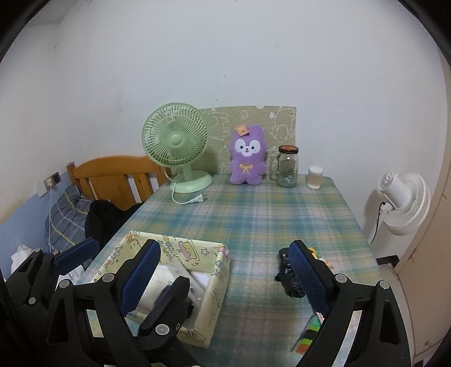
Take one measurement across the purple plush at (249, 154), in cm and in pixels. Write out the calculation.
Actual span ≈ 12.5 cm
Opposite edges: (230, 154), (264, 154)
Span in pixels = 264 - 230 = 34 px
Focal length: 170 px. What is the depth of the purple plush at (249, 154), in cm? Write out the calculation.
Depth = focal length · actual span / span in pixels = 170 · 12.5 / 34 = 62.5 cm
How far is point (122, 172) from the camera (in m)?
0.84
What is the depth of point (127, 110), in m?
0.68
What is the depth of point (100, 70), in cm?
57.4
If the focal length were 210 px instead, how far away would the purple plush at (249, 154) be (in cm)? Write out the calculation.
Depth = focal length · actual span / span in pixels = 210 · 12.5 / 34 = 77.2 cm
